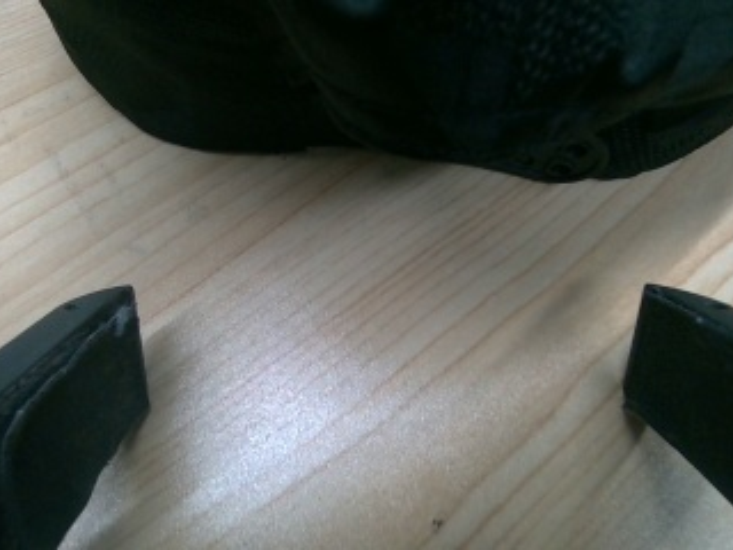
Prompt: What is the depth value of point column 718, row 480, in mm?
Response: The camera is 73 millimetres from point column 718, row 480.

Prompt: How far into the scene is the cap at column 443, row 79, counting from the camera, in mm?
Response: The cap at column 443, row 79 sits about 58 millimetres away.

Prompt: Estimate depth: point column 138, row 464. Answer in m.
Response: Close to 0.089 metres.

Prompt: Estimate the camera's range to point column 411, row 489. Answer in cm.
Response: Looks like 9.0 centimetres.

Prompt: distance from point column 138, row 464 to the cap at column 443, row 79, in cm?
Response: It comes to 8.3 centimetres.

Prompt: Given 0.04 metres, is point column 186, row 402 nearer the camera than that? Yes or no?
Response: No

